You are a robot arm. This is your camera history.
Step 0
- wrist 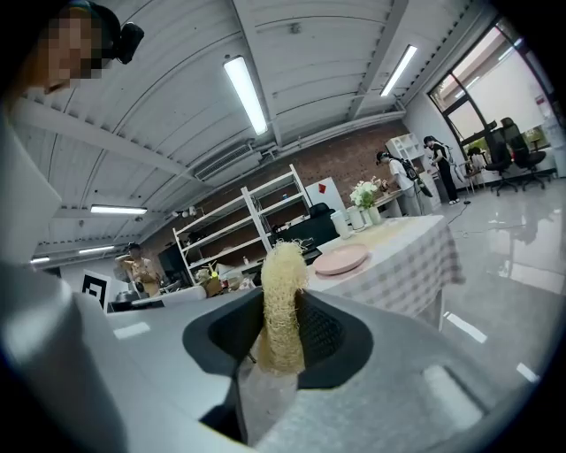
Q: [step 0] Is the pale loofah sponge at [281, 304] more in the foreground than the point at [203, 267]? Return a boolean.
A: True
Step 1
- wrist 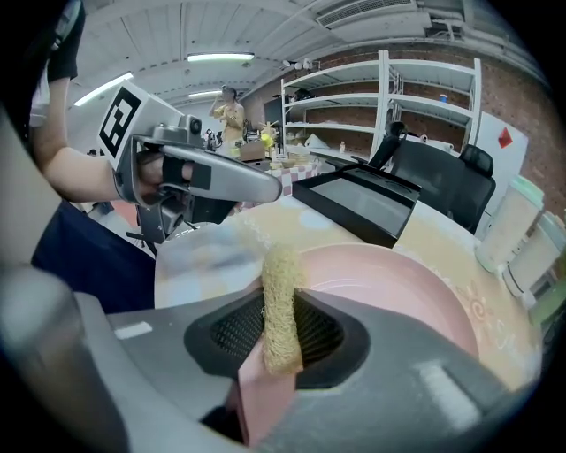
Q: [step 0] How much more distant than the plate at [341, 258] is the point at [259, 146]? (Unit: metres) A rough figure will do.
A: My estimate is 2.0 m.
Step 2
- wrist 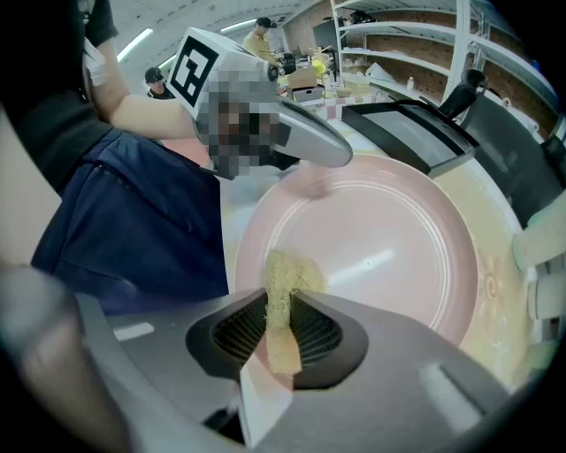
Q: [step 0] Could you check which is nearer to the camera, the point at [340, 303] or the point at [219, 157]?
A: Looks like the point at [340, 303].
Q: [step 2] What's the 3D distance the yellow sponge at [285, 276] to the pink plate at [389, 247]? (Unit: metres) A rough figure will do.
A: The distance is about 0.1 m.
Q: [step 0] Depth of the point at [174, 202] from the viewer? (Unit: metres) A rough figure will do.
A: 3.2 m, roughly.
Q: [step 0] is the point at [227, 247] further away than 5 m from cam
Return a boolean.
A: False
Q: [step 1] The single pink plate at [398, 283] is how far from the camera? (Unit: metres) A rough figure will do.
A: The camera is 0.1 m from the single pink plate at [398, 283].
